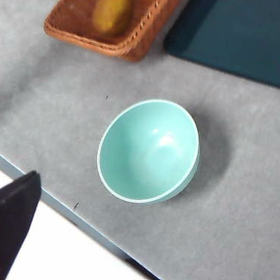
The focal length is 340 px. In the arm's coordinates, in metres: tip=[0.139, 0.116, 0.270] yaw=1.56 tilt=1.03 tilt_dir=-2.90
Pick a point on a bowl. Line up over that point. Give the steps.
Bowl: at (148, 149)
Where the gripper would land: (267, 275)
Offset right in the image ≈ -0.121 m
Offset up in the image ≈ 0.144 m
Image right, in the arm's axes = (cos(yaw), sin(yaw)) = (cos(1.56), sin(1.56)) = (0.011, 1.000)
Image up, in the arm's axes = (-sin(yaw), cos(yaw)) = (-1.000, 0.011)
Move = offset right × image right + offset up × image up = -0.121 × (0.011, 1.000) + 0.144 × (-1.000, 0.011) = (-0.145, -0.119) m
Target = tip + move = (0.139, 0.116) + (-0.145, -0.119) = (-0.006, -0.003) m
Length of the move = √((-0.145)² + (-0.119)²) = 0.188 m
Already lined up (within 0.02 m)? 0.188 ≥ 0.02, so no
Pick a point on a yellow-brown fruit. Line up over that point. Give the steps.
Yellow-brown fruit: at (110, 13)
Where the gripper would land: (267, 275)
Offset right in the image ≈ -0.164 m
Offset up in the image ≈ 0.352 m
Image right, in the arm's axes = (cos(yaw), sin(yaw)) = (cos(1.56), sin(1.56)) = (0.011, 1.000)
Image up, in the arm's axes = (-sin(yaw), cos(yaw)) = (-1.000, 0.011)
Move = offset right × image right + offset up × image up = -0.164 × (0.011, 1.000) + 0.352 × (-1.000, 0.011) = (-0.354, -0.160) m
Target = tip + move = (0.139, 0.116) + (-0.354, -0.160) = (-0.215, -0.044) m
Length of the move = √((-0.354)² + (-0.160)²) = 0.388 m
Already lined up (within 0.02 m)? 0.388 ≥ 0.02, so no
